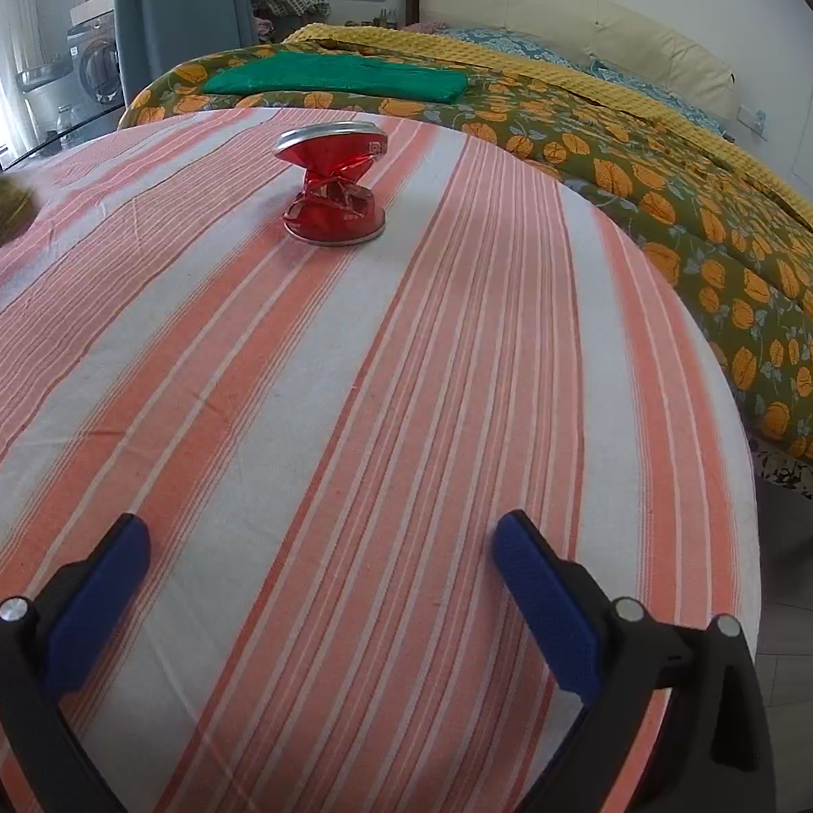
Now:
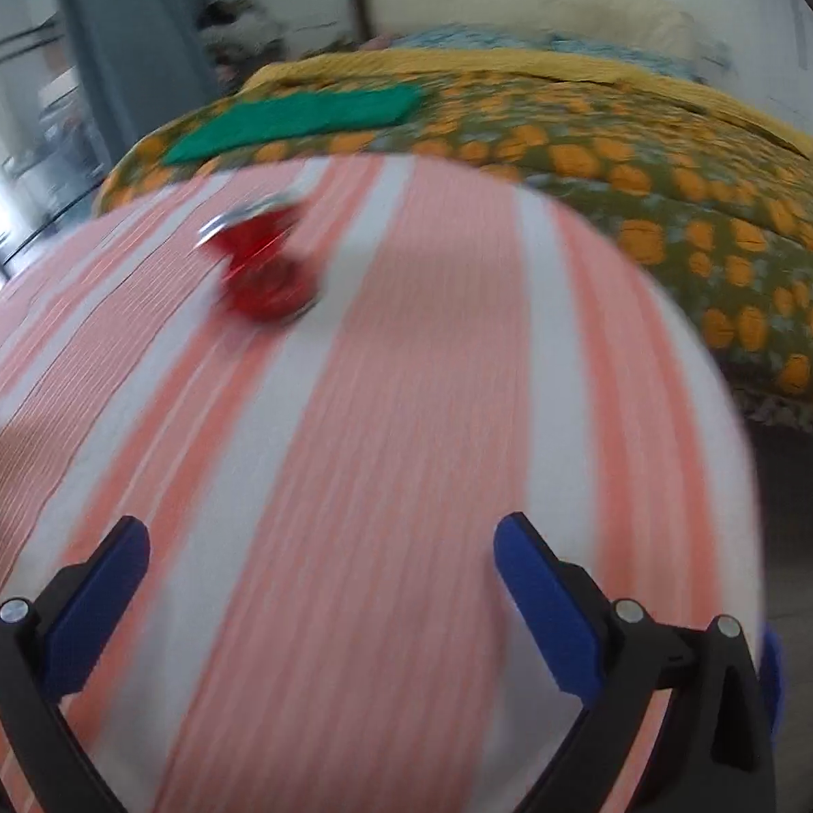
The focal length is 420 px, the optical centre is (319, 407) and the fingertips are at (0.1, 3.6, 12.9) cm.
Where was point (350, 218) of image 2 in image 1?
[407, 172]
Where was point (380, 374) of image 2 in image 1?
[444, 313]
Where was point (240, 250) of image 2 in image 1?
[318, 164]
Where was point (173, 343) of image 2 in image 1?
[223, 242]
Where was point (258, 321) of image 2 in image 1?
[317, 239]
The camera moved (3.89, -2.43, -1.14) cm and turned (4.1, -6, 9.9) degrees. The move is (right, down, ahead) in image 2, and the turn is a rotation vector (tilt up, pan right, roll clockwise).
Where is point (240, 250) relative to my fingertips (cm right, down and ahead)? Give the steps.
In image 1: (318, 164)
Lens distortion: large, but it mostly cancels out here
Without the rotation = (318, 164) rotated by (-4.1, 6, -9.9) degrees = (323, 202)
Disparity in x = 323 − 240 = 83 px
Pixels from centre = 323 − 319 = 4 px
Depth = (focal length × move right − pixels from centre × move ahead) ÷ disparity = (420 × 3.89 − 4 × (-1.14)) ÷ 83 = (1633.8 − (-4.56)) ÷ 83 = 1638.36 ÷ 83 = 19.7 cm
Right of the camera ≈ -3.9 cm
Down from the camera ≈ -7.8 cm
From the fingertips = (right, down, depth) − fingertips = (-3.9, -7.8, 19.7) − (0.1, 3.6, 12.9) = (-4.0, -11.4, 6.8) cm
Would closing now pinch that exact spot? no
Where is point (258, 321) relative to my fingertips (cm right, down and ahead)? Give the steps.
In image 1: (317, 239)
Lens distortion: small
Without the rotation = (317, 239) rotated by (-4.1, 6, -9.9) degrees = (335, 272)
Disparity in x = 335 − 258 = 77 px
Pixels from centre = 335 − 319 = 16 px
Depth = (focal length × move right − pixels from centre × move ahead) ÷ disparity = (420 × 3.89 − 16 × (-1.14)) ÷ 77 = (1633.8 − (-18.24)) ÷ 77 = 1652.04 ÷ 77 = 21.5 cm
Right of the camera ≈ -3.2 cm
Down from the camera ≈ -4.5 cm
From the fingertips = (right, down, depth) − fingertips = (-3.2, -4.5, 21.5) − (0.1, 3.6, 12.9) = (-3.3, -8.1, 8.6) cm
Would closing now pinch that exact spot? no
